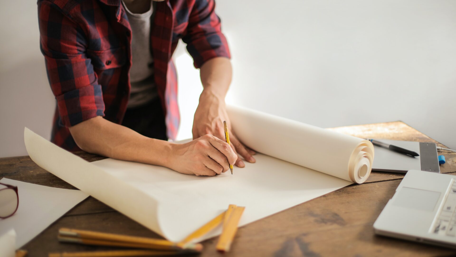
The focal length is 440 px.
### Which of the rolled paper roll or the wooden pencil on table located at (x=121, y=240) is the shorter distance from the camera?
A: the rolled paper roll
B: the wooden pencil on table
B

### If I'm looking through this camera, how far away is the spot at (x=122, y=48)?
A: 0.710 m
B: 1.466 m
B

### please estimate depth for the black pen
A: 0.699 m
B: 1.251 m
B

